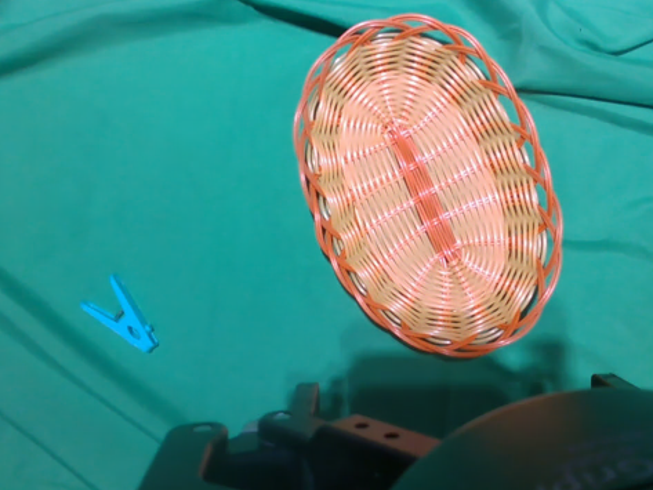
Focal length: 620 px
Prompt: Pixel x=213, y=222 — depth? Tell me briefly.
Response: 0.428 m, roughly.

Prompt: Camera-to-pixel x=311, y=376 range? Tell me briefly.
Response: About 0.428 m.

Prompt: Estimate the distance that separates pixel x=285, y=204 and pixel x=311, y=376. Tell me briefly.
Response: Roughly 0.119 m in a straight line.

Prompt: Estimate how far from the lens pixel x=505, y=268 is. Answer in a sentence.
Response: It's 0.405 m away.

